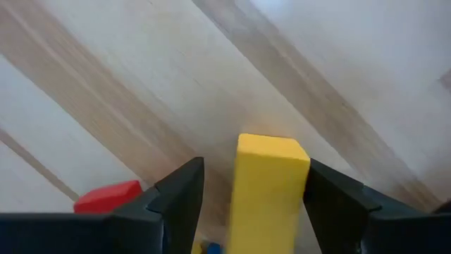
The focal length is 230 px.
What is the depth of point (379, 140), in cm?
11.1
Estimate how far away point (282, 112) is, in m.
0.11
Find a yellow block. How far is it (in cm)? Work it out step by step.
Position in the image: (271, 183)
Opposite edges: (231, 193), (301, 201)
Size in the image = √((301 − 231)² + (201 − 193)²) = 70 px
True size ≈ 2.8 cm
Distance from the camera = focal length × true size / size in the image = 230 × 2.8 / 70 = 9.2 cm
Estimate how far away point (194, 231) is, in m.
0.09
